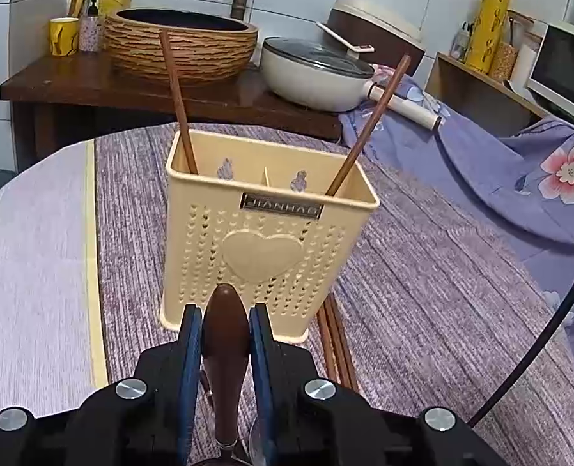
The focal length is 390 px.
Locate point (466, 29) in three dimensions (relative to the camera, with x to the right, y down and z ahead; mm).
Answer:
(673, -704, 1164)

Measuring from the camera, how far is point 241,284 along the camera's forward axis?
0.963ft

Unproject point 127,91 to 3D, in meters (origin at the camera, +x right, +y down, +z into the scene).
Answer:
(-0.329, -0.299, 0.737)

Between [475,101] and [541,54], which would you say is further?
[475,101]

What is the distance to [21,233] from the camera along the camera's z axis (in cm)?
34.2

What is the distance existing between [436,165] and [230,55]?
533mm

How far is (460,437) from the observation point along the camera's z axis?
65mm

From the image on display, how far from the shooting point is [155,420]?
72 mm

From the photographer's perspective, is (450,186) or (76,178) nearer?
(76,178)

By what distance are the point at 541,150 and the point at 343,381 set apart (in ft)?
2.717

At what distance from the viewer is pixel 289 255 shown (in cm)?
27.7

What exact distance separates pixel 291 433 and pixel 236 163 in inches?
9.86

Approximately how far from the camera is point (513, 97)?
93.4 centimetres

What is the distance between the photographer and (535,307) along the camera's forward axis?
48.4cm

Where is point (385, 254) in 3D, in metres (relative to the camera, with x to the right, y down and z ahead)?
(0.127, 0.028, 0.493)

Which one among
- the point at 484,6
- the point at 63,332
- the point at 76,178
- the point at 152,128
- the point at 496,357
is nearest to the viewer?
the point at 63,332

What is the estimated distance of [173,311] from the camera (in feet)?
1.014

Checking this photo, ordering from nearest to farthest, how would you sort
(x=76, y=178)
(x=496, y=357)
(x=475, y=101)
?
(x=496, y=357) → (x=76, y=178) → (x=475, y=101)

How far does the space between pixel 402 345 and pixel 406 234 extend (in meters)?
0.209

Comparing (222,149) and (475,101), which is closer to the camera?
(222,149)

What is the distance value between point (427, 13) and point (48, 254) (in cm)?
137.3

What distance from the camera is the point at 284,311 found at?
0.319 m

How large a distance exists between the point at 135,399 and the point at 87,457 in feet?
0.062
